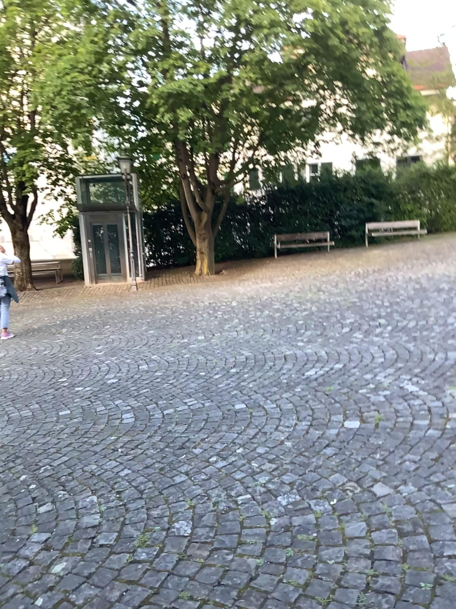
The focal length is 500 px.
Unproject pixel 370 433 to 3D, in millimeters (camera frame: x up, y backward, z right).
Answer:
(-800, -2990, 850)

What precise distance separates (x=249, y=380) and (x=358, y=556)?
2.27m

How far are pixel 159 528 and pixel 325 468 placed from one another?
0.91m

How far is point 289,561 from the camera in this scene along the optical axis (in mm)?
1997

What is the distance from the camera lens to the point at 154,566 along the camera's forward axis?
206 cm

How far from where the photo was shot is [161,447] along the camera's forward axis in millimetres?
3152

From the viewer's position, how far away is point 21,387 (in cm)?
474

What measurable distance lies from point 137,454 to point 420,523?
1.67 m

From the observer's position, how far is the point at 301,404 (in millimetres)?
3566

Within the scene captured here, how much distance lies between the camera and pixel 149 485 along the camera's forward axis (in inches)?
107

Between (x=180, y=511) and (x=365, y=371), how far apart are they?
2179 millimetres

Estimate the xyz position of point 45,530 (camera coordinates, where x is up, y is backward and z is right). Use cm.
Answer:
(-111, -242, -87)

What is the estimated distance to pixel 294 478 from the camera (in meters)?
2.60

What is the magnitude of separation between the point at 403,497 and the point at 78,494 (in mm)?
1655

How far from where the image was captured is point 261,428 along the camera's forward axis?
3.26m

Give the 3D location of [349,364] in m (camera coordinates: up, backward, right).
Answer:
(-0.57, -4.32, 1.05)

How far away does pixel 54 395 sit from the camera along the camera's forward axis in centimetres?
444
